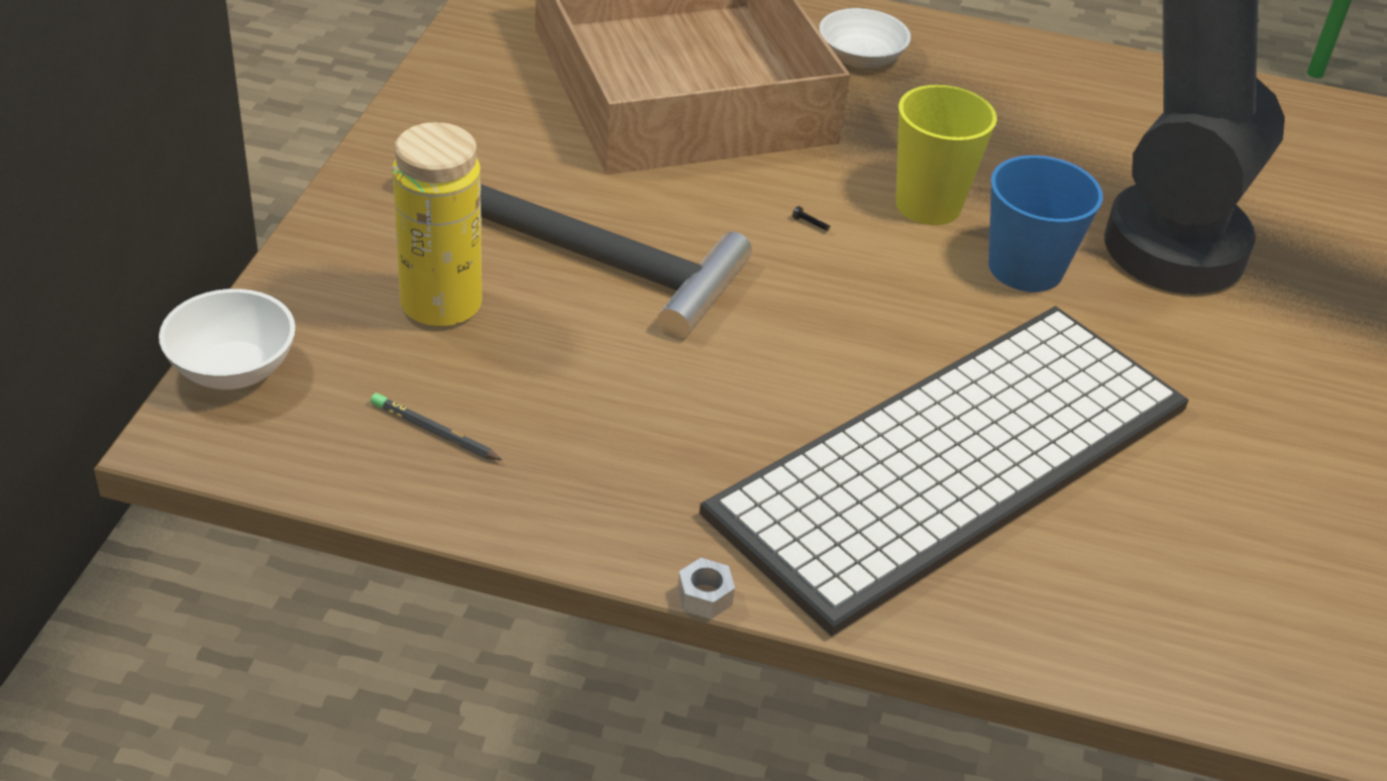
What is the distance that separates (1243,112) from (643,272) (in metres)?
0.467

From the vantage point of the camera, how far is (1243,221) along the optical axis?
4.490ft

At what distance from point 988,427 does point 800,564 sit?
0.651 ft

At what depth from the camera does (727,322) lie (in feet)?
4.210

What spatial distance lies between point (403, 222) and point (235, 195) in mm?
896

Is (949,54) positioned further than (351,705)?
No

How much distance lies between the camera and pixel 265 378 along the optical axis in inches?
47.31

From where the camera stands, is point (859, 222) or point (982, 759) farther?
point (982, 759)

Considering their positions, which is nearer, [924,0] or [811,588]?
[811,588]

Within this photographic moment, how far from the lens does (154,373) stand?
1.914 m

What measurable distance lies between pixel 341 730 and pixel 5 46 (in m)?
0.733

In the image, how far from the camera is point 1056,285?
52.94 inches

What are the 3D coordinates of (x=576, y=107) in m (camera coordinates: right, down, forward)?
(-0.102, -0.245, 1.472)

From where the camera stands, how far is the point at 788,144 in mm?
1452

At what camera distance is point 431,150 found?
1169 mm

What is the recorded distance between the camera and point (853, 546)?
43.33 inches

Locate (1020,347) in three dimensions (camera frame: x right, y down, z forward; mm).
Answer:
(244, -32, 1262)
